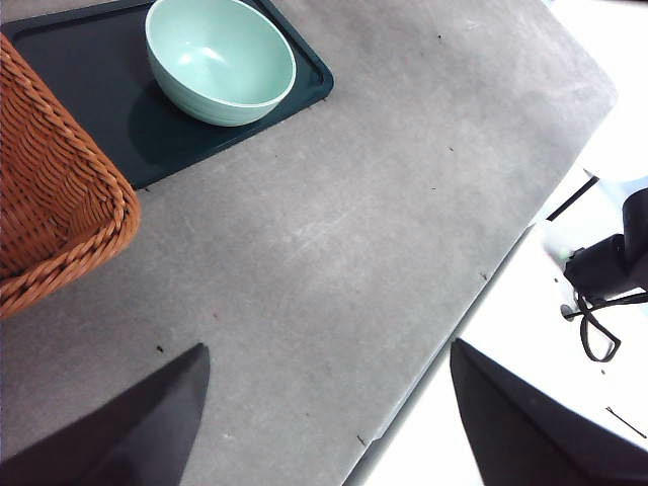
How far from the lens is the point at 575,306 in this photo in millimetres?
518

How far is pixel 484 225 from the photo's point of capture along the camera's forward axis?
511mm

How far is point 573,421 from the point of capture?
0.081 metres

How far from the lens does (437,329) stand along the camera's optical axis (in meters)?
0.419

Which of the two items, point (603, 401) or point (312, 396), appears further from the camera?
point (603, 401)

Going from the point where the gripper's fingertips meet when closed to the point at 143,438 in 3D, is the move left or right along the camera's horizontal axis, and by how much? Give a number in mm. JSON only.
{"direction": "left", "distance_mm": 37}

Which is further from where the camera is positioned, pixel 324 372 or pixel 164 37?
pixel 164 37

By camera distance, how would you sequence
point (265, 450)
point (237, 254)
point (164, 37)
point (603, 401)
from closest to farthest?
point (265, 450)
point (237, 254)
point (164, 37)
point (603, 401)

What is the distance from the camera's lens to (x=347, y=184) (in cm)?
44.6

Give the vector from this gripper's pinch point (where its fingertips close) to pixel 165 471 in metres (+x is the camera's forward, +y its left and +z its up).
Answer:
(-0.026, 0.036, -0.018)

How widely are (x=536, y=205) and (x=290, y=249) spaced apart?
13.62 inches

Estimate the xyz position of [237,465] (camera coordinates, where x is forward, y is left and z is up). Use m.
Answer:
(0.299, 0.061, -0.144)

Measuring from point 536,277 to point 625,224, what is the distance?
0.332ft

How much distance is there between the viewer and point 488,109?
617mm

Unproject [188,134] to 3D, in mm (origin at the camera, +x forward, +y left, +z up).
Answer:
(387, 120, 92)

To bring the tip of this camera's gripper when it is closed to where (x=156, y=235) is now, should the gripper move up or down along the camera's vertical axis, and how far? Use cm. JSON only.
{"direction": "up", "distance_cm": 3.6}

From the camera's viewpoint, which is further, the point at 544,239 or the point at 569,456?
the point at 544,239

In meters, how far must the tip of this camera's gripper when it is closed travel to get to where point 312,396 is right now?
0.233

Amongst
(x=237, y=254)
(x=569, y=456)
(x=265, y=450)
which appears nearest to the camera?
(x=569, y=456)

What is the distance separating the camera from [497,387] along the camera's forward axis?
0.094 meters

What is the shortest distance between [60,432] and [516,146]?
0.625m

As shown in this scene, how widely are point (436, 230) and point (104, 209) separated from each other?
315 mm

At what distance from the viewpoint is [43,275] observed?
23.9 centimetres

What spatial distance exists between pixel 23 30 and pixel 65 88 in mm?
56

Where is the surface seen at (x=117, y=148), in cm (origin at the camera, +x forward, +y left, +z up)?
(35.1, 16.2, 7.2)

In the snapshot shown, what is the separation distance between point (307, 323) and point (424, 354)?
0.368ft

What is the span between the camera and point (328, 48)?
0.523 m
